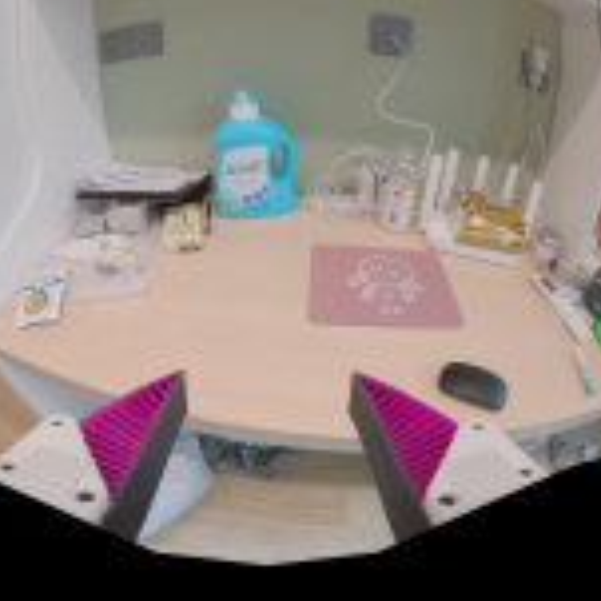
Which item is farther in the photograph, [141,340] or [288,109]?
[288,109]

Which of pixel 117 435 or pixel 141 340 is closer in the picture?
pixel 117 435

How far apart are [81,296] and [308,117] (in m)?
0.600

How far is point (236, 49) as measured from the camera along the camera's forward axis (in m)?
0.599

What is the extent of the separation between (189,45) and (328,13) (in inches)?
12.57

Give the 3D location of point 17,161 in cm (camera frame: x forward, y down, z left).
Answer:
(46.3, -24.9, 54.3)

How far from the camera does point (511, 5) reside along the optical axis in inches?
17.23

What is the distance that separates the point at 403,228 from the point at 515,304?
0.291 meters

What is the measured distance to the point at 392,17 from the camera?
52.1 cm

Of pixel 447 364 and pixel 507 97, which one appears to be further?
pixel 507 97

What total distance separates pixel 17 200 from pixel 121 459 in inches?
26.60

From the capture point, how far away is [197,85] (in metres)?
0.658

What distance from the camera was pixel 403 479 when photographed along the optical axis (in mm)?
89

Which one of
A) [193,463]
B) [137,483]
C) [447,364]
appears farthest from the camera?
[193,463]

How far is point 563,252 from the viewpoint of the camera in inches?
25.19

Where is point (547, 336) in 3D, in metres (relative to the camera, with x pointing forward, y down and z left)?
(0.509, 0.084, -0.450)

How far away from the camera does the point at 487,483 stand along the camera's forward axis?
74mm

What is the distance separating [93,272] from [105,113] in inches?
18.32

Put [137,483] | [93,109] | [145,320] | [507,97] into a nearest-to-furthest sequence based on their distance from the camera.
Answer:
[137,483] → [145,320] → [507,97] → [93,109]

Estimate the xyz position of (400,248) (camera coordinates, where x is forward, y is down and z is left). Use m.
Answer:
(0.684, -0.100, -0.204)

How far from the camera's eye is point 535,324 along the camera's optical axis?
0.532 m

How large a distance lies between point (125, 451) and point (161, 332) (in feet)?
1.415

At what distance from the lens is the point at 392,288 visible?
59.5 cm
